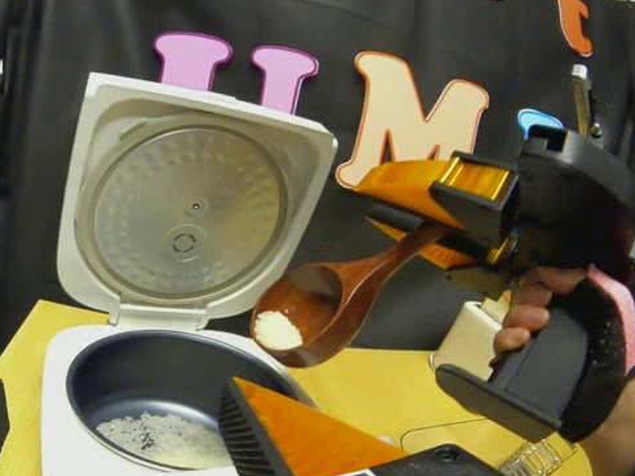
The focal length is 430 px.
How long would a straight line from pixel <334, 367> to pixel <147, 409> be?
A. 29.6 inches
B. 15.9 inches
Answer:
B
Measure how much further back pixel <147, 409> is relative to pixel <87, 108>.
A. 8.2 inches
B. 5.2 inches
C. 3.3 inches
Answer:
B
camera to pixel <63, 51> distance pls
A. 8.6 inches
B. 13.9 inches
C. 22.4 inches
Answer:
C
